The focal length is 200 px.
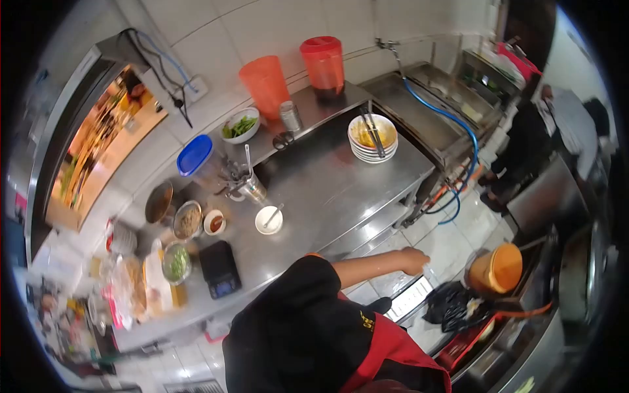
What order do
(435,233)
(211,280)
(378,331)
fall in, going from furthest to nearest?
(435,233) > (211,280) > (378,331)

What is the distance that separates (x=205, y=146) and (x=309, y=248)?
517mm

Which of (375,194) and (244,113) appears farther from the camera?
(244,113)

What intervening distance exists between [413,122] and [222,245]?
918mm

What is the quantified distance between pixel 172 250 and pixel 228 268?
0.301 m

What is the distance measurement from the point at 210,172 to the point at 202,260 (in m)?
0.341

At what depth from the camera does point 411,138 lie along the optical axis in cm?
73.8

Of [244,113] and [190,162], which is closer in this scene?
[190,162]

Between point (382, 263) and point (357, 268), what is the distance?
0.213ft

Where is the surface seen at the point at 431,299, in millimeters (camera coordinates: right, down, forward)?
(771, 679, 1069)

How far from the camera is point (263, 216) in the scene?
641mm

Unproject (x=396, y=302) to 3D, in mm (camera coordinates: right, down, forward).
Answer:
(557, 726, 1193)

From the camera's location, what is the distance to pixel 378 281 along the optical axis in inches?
49.19

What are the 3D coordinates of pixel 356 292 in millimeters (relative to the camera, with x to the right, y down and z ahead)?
(256, 613, 1196)

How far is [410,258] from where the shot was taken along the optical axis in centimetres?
43.4

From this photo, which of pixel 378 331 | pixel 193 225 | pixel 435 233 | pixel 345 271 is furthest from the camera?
pixel 435 233

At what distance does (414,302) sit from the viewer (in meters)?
1.136

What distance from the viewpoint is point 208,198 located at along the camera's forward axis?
0.778 m

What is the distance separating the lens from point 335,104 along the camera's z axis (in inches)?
29.67

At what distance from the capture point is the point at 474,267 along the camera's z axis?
1148 millimetres

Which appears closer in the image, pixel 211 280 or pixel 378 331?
pixel 378 331

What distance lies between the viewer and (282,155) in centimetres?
82.0

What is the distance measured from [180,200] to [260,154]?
43.4 centimetres
